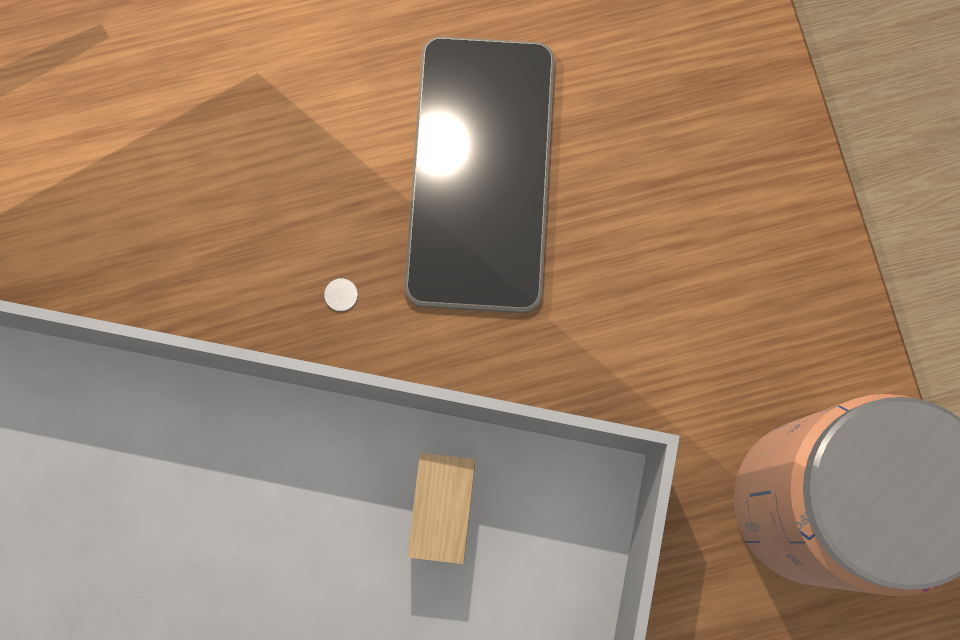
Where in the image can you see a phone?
[480, 175]

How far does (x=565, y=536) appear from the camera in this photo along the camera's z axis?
629 mm

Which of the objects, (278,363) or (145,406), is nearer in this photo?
(278,363)

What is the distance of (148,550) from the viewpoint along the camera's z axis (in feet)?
2.057

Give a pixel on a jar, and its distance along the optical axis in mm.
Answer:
(857, 497), 495 mm

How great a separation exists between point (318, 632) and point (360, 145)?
0.264 metres

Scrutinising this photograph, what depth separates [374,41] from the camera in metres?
0.681

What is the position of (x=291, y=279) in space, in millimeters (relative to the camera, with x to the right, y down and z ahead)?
(-103, -22, 656)

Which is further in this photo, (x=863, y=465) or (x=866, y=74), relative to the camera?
(x=866, y=74)

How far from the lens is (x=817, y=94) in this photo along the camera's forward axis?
67.6 centimetres

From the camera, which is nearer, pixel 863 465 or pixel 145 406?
pixel 863 465

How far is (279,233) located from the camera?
661mm

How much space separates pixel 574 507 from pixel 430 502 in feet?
0.269

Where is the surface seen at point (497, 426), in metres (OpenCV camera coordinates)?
(0.009, 0.057, 0.639)

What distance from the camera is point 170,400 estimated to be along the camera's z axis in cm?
64.1

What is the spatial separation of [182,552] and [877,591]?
1.132 feet

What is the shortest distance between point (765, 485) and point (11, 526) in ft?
1.268

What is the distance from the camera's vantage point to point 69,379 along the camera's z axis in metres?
0.643

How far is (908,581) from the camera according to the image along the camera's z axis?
489 millimetres
